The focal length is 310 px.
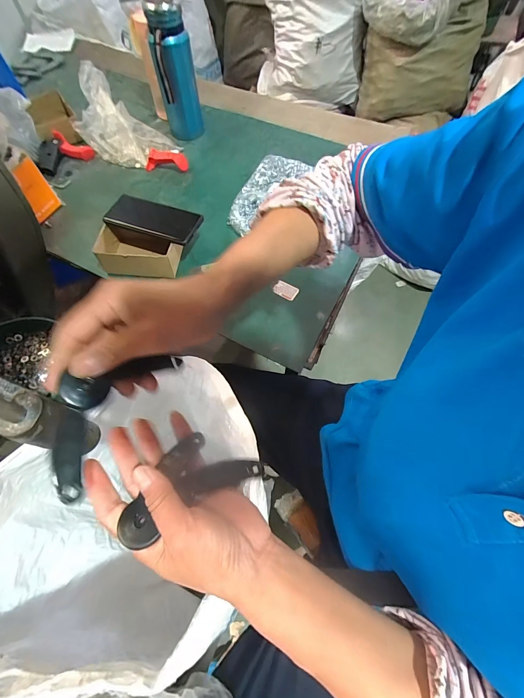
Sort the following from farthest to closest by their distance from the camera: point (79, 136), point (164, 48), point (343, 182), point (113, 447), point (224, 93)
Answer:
point (224, 93), point (79, 136), point (164, 48), point (343, 182), point (113, 447)

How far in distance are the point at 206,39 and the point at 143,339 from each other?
1.381 m

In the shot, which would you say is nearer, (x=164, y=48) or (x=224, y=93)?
(x=164, y=48)

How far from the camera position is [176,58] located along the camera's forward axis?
0.540 meters

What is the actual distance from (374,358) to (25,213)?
1203 millimetres

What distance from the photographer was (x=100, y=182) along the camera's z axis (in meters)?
0.608

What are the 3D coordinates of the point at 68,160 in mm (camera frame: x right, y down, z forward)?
(-375, -365, 601)

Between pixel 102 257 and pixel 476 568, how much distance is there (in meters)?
0.542

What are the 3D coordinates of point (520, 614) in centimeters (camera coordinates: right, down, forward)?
(13.9, 14.3, 16.7)

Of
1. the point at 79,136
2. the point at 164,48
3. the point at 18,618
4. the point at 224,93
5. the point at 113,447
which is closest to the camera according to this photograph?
the point at 113,447

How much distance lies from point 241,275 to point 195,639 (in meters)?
0.317

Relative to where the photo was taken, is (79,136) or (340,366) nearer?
(79,136)

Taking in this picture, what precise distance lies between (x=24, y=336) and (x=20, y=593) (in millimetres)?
315

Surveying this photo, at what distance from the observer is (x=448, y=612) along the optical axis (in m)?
0.220

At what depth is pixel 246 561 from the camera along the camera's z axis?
0.211m

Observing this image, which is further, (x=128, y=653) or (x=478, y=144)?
(x=128, y=653)

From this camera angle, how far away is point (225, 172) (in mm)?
672

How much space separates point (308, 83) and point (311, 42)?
0.473 ft

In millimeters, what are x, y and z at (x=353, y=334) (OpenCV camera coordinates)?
(391, -64, 1331)

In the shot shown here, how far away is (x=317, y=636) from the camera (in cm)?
20.9

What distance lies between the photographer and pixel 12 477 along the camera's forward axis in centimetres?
37.3

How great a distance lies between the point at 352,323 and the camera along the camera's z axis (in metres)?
1.331

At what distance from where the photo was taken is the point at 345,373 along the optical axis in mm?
1302
